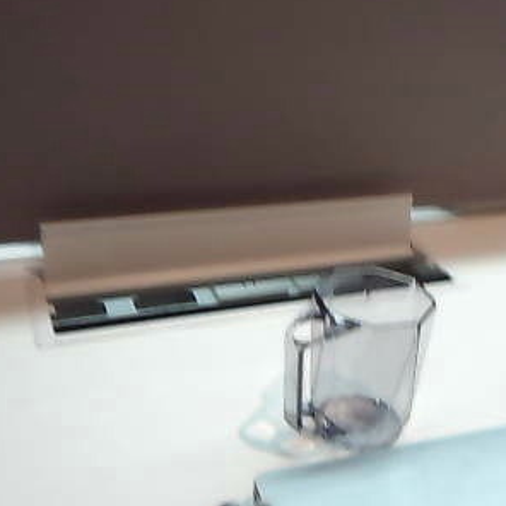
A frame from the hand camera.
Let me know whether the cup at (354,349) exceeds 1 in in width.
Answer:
yes
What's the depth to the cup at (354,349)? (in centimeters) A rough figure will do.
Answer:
48
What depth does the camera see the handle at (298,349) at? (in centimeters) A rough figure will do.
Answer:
48
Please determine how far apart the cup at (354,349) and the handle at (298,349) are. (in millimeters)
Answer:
35
